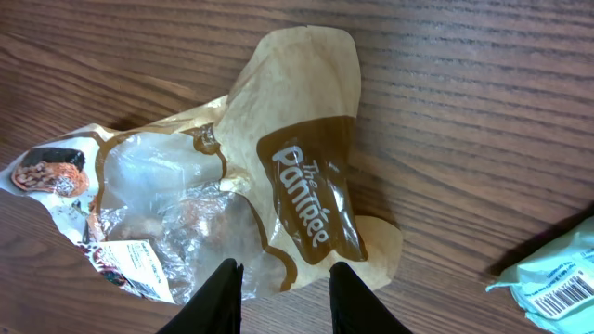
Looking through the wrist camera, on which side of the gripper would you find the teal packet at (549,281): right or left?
right
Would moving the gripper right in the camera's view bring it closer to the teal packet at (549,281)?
yes
